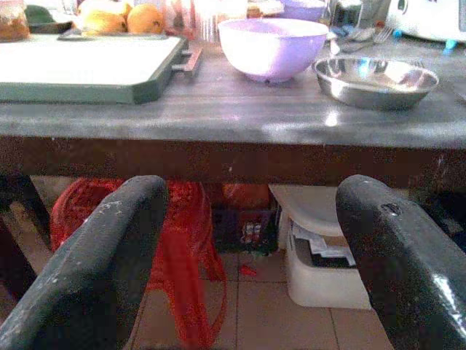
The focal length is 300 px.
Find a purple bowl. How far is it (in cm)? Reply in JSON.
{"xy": [271, 49], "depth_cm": 33.4}
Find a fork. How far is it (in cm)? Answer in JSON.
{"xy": [382, 36], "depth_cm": 66.5}
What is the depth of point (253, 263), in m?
1.03
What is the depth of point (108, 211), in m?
0.07
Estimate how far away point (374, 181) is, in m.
0.09
